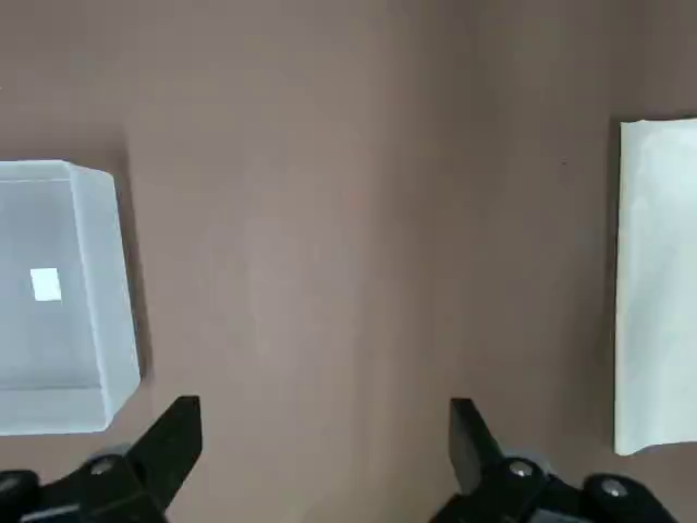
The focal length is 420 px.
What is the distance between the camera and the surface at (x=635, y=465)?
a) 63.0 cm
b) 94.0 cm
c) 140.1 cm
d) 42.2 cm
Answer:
a
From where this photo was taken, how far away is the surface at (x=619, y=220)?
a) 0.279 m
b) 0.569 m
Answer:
b
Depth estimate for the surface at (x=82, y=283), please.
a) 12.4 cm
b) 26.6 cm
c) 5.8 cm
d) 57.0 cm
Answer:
d
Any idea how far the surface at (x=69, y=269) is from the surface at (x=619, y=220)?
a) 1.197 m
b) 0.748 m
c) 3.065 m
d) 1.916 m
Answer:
b
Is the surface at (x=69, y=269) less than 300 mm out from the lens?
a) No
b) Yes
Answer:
a
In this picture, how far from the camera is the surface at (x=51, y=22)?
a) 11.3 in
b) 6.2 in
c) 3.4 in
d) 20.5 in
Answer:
d
